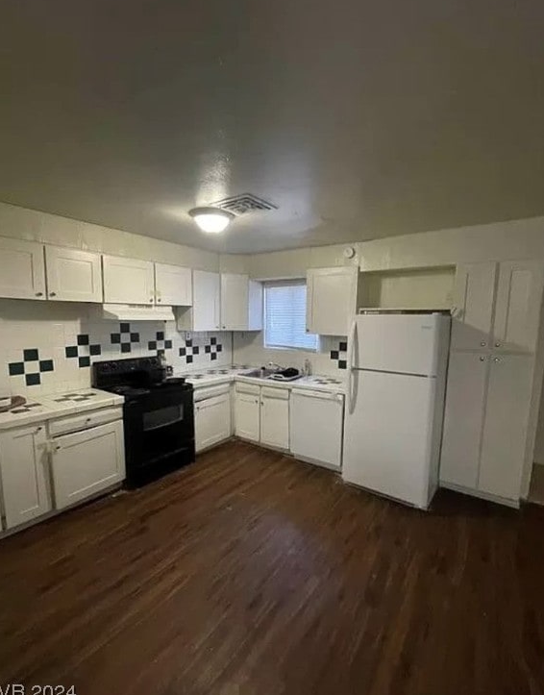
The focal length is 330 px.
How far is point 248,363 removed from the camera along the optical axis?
14.7 feet

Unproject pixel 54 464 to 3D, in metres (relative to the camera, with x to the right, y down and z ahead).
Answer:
(-1.56, 0.83, 2.39)

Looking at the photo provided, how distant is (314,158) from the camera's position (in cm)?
156

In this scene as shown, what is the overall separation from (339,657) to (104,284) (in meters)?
2.90

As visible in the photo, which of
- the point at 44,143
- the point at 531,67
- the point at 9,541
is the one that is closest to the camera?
the point at 531,67

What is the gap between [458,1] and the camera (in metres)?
0.79

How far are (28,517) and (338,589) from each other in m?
2.10

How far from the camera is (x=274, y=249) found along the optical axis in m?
3.74

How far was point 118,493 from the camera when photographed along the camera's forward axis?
2.85 meters

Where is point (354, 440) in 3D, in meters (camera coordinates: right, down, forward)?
(0.72, 0.82, 2.96)

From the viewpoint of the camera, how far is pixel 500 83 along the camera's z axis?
1.07m

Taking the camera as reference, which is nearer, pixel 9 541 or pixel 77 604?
pixel 77 604

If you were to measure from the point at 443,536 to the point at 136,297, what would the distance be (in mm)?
3112

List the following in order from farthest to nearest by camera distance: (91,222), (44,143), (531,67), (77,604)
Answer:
1. (91,222)
2. (77,604)
3. (44,143)
4. (531,67)

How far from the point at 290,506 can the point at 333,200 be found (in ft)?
7.63

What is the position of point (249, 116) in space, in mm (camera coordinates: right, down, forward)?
(-87, -883, 1249)

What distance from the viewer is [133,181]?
187 centimetres

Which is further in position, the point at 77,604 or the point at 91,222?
the point at 91,222

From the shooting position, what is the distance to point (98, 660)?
4.92 feet

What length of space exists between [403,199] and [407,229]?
80 centimetres

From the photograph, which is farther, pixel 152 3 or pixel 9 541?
pixel 9 541

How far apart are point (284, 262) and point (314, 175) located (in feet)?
6.75

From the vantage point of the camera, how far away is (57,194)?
2.10 meters
